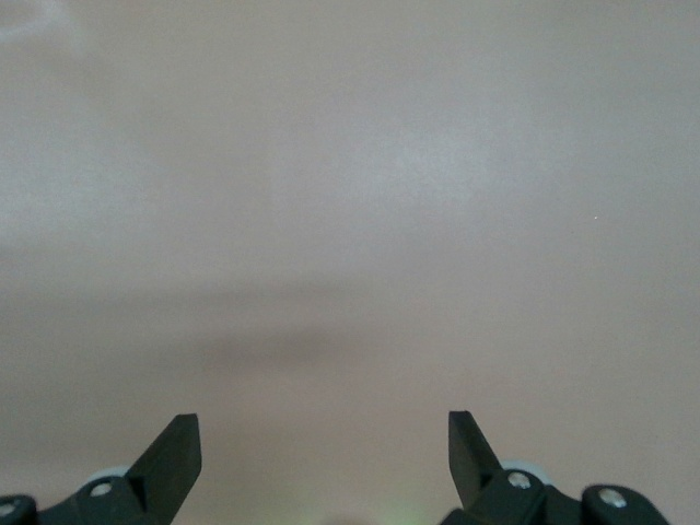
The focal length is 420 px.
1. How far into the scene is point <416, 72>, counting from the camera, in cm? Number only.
63.6
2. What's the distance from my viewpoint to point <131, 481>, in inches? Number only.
4.5
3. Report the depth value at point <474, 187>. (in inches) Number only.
25.8
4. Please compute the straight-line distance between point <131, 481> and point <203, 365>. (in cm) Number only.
62.9
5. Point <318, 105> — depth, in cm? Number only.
64.5
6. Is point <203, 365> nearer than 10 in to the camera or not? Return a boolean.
false
